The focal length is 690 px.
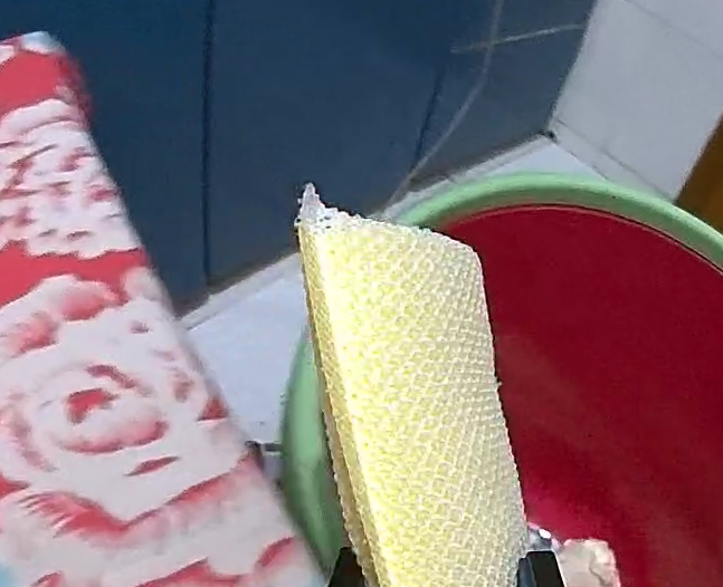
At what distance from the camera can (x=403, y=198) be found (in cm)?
110.9

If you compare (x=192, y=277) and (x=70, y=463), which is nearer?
(x=70, y=463)

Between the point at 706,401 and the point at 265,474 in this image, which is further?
the point at 706,401

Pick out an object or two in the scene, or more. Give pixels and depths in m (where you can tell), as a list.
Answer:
- floral tablecloth [45,522]: 0.157 m
- pale yellow foam net sleeve [416,433]

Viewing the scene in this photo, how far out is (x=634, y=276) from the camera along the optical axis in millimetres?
323

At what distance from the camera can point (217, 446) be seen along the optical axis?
0.180 metres

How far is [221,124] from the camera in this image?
2.409 feet

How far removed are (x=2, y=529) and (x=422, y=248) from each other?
0.130 m

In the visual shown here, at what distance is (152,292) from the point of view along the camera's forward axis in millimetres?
214

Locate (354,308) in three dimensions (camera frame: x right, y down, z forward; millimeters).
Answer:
(-1, 2, 103)

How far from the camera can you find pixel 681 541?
35.8 centimetres

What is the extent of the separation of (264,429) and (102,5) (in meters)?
0.510

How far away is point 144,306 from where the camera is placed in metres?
0.210

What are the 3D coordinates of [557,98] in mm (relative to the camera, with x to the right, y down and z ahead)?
(367, -387, 1267)

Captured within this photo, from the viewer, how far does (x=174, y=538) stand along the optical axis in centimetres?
16.0

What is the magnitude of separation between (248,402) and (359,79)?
0.423 meters

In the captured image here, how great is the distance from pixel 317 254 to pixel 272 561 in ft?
0.301

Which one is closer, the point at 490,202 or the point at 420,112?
the point at 490,202
